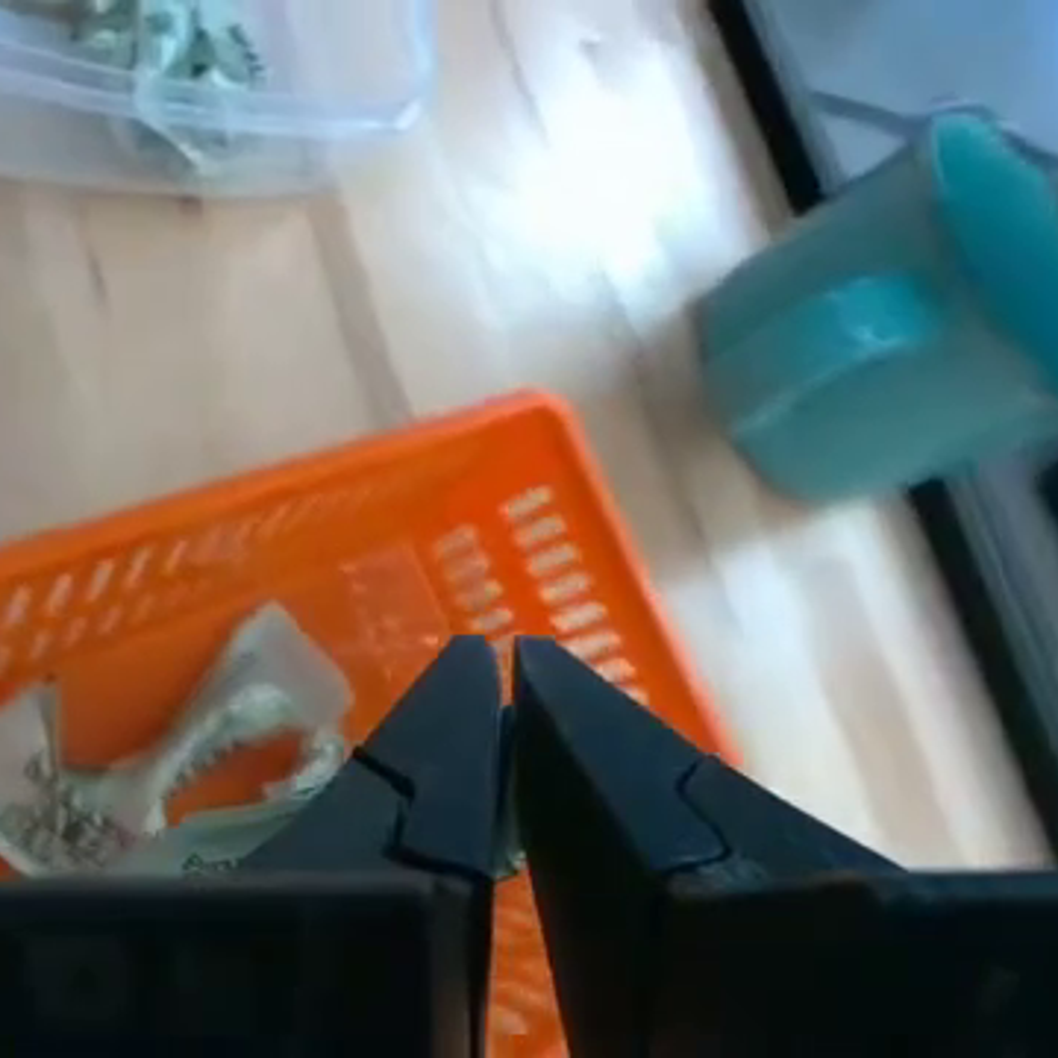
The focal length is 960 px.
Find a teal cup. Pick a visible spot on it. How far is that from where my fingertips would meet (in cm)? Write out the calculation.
Where the fingertips would meet: at (527, 689), depth: about 10.9 cm
Teal cup: at (909, 295), depth: about 26.4 cm
Ahead = object depth - fingertip depth = 26.4 - 10.9 = 15.5 cm
Right of the fingertips: about 12.1 cm
Down from the fingertips: about -8.2 cm
Total distance = sqrt(ahead^2 + right^2 + down^2) = sqrt(15.5^2 + 12.1^2 + (-8.2)^2) = 21.3 cm
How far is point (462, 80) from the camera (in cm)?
32.0
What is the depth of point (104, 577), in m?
0.160
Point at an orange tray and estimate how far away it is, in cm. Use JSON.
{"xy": [133, 780], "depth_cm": 18.0}
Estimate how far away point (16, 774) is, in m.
0.170
